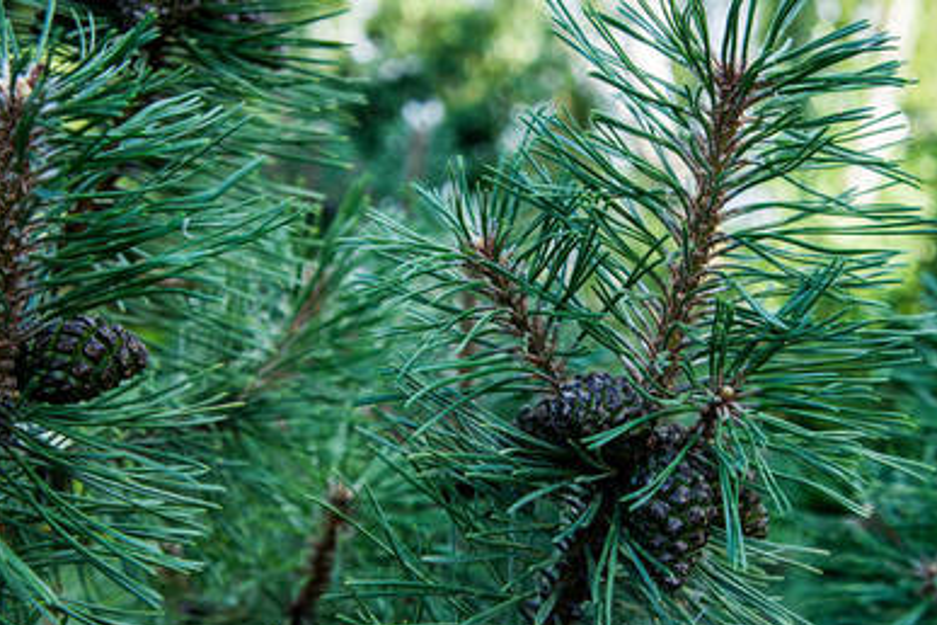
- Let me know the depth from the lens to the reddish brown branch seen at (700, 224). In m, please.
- Roughly 0.32 m.
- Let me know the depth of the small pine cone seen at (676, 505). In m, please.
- Roughly 0.29 m.
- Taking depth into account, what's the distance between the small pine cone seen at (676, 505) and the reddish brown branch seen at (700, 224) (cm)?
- Roughly 8 cm.
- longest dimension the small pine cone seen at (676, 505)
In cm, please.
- Roughly 4 cm.
